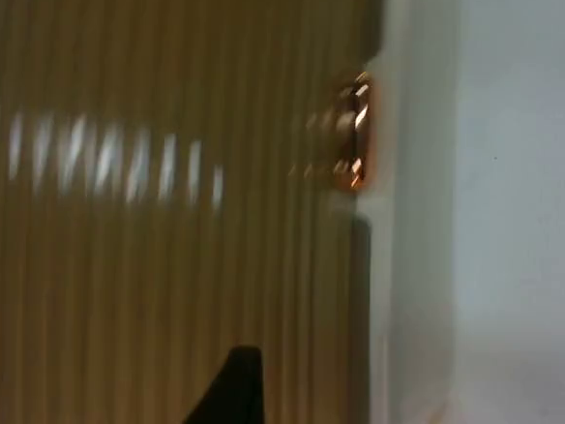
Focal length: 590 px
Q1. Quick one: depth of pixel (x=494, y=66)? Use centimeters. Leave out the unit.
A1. 33.3

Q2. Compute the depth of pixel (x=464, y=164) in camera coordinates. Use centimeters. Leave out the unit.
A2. 34.0

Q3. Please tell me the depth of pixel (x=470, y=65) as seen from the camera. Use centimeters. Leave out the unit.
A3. 34.2

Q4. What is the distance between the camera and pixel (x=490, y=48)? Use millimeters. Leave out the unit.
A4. 336

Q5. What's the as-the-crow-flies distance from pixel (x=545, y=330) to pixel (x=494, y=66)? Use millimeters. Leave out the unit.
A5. 145

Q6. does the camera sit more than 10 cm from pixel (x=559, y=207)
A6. Yep

